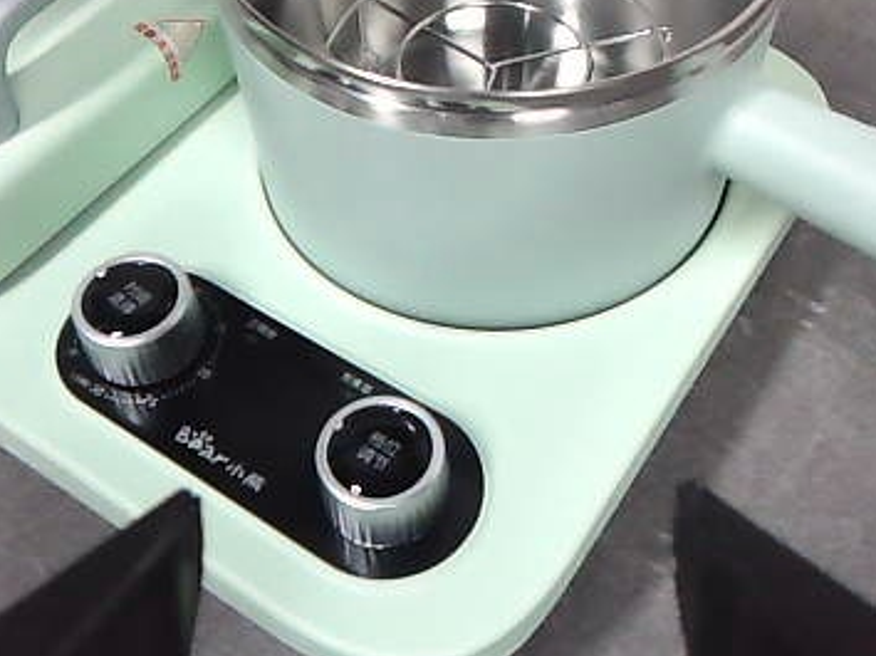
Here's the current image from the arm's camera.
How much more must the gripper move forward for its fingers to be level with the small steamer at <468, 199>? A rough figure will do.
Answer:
16 cm from the fingertips.
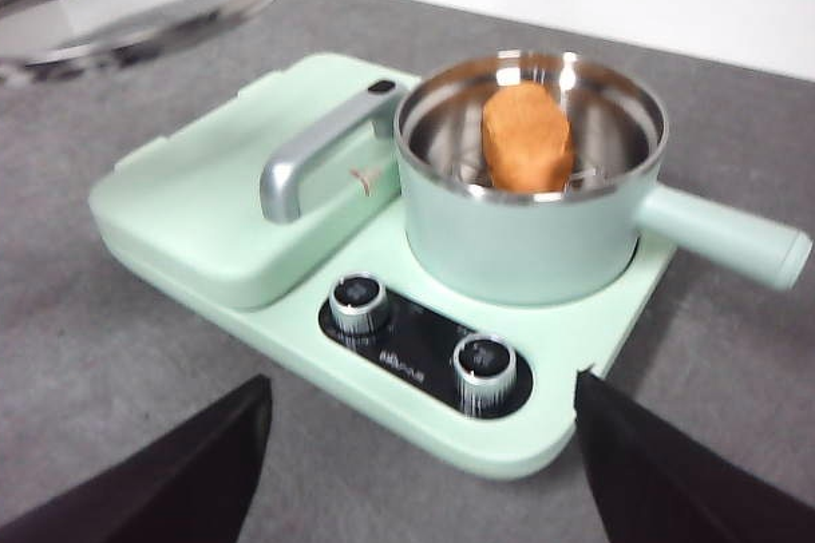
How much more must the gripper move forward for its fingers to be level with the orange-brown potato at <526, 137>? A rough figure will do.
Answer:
24 cm from the fingertips.
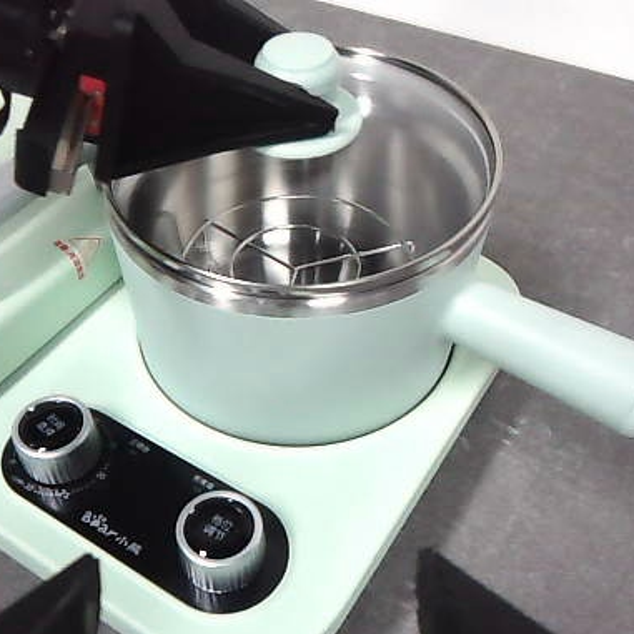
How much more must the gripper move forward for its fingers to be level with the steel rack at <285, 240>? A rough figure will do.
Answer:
26 cm from the fingertips.
